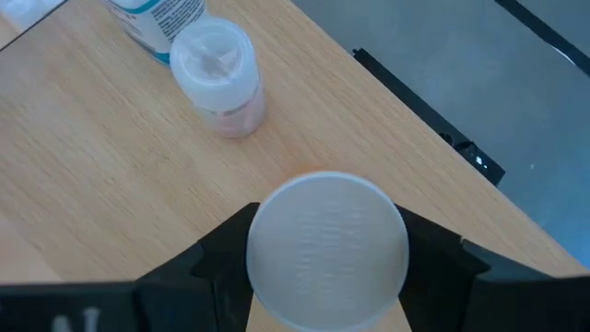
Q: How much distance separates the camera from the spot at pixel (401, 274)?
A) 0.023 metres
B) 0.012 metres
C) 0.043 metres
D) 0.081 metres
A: D) 0.081 metres
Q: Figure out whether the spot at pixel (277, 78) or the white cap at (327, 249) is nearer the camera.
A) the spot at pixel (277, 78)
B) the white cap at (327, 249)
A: B) the white cap at (327, 249)
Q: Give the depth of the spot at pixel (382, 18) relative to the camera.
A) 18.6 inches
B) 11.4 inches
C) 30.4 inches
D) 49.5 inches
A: D) 49.5 inches
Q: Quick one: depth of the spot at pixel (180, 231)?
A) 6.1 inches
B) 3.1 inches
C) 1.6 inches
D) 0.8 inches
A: A) 6.1 inches
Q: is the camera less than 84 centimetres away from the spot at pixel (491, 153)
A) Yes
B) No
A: B) No
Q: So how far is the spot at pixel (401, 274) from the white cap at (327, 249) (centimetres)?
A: 2.1 centimetres
